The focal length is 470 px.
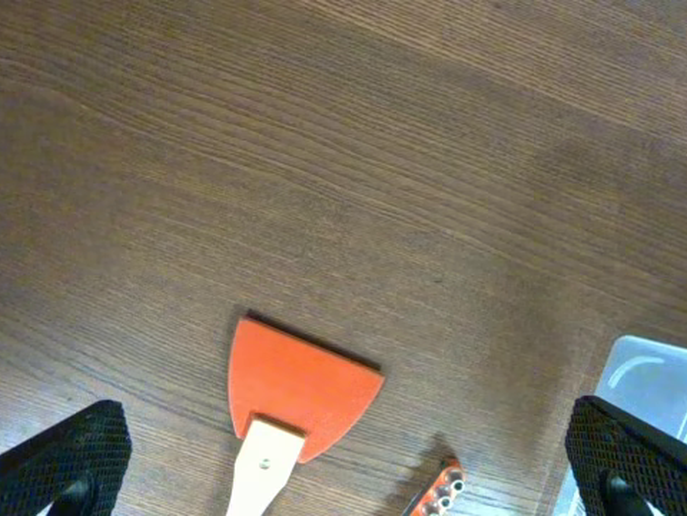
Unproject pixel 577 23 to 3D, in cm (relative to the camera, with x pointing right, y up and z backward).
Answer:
(14.6, 14.6, -28.5)

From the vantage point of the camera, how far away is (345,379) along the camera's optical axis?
11.53 inches

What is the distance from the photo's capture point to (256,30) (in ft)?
0.947

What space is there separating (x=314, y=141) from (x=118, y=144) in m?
0.123

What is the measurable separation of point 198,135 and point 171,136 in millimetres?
17

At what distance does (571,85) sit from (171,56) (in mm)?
251

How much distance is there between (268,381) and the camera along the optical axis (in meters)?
0.292

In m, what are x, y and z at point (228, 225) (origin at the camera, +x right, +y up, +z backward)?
(-0.072, 0.020, -0.295)

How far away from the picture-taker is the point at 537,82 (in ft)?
0.943

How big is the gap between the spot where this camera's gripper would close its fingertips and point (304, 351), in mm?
201

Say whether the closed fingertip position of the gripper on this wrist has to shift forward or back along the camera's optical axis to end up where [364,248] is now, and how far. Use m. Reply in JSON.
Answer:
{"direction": "forward", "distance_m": 0.200}

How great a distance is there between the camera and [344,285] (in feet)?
0.972

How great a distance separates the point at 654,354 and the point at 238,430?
0.894ft

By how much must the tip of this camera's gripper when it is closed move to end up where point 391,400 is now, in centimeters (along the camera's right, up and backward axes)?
(3.0, -5.8, -20.4)

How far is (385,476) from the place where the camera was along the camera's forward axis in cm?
30.2

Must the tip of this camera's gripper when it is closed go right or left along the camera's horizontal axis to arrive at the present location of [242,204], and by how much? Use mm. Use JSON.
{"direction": "left", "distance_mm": 64}

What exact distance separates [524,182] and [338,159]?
0.118 m

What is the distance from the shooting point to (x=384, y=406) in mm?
300

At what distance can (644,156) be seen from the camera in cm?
28.9

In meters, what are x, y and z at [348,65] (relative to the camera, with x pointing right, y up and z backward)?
(0.003, 0.120, -0.289)

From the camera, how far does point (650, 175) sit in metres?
0.289
